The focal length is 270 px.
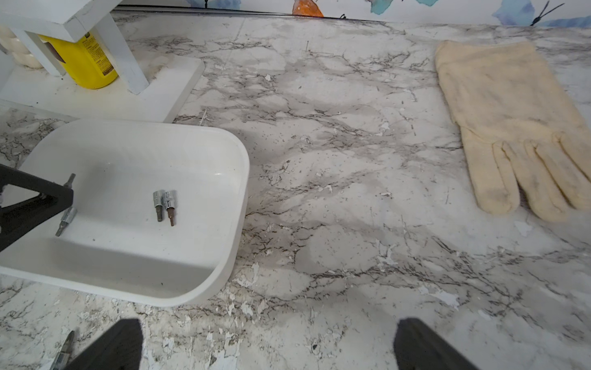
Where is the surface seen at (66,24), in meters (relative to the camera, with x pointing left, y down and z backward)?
(0.195, -0.127, -0.207)

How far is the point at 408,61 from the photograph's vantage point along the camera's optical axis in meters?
0.417

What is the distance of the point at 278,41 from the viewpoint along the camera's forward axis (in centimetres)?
44.6

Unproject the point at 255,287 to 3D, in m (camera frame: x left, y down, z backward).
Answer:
(0.040, 0.092, -0.263)

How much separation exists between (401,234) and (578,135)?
8.60 inches

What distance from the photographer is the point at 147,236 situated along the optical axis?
0.283 m

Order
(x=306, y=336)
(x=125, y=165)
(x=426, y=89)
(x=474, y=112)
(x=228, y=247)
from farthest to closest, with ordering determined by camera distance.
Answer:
(x=426, y=89)
(x=474, y=112)
(x=125, y=165)
(x=306, y=336)
(x=228, y=247)

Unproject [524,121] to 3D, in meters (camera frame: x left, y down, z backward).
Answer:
(-0.251, -0.067, -0.340)

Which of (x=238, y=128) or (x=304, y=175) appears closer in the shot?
(x=304, y=175)

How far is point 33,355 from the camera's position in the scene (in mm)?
230

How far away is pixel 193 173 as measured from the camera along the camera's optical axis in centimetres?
31.8

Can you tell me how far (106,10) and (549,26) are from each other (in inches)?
23.29

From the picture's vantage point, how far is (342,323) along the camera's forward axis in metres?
0.252

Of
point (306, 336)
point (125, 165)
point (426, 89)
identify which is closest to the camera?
point (306, 336)

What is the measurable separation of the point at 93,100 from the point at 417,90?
457 millimetres

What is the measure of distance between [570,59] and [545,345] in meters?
0.355

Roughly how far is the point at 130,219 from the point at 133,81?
18.4 centimetres

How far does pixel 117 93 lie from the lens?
370mm

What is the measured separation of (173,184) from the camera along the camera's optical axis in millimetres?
313

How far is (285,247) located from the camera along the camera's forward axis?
28.3 cm

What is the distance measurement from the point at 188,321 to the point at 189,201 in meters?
0.118

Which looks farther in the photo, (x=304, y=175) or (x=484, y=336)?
(x=304, y=175)
